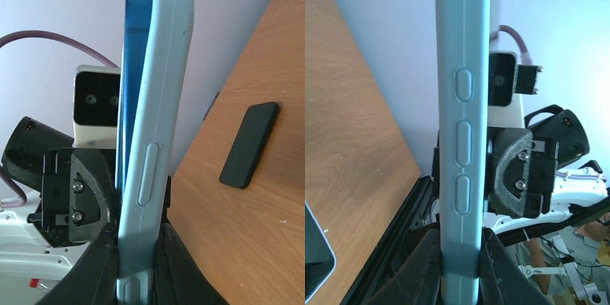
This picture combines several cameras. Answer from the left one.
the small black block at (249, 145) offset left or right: 17.8 cm to the right
